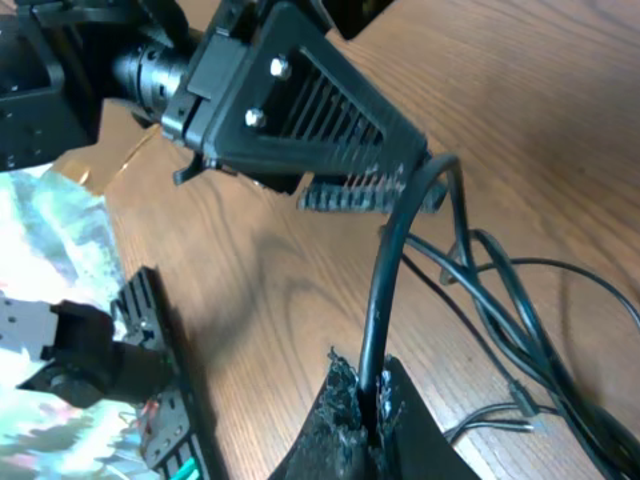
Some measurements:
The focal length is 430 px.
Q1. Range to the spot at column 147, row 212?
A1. 0.803m

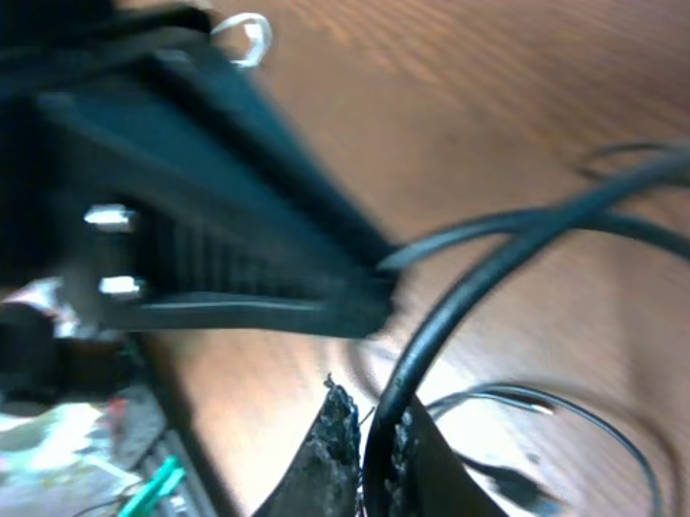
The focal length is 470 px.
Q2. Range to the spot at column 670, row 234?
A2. 0.284m

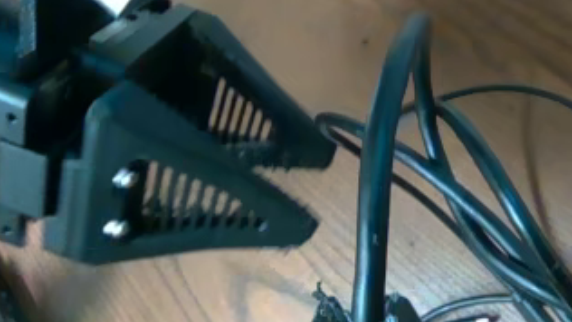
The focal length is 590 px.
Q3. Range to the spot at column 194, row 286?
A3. 0.458m

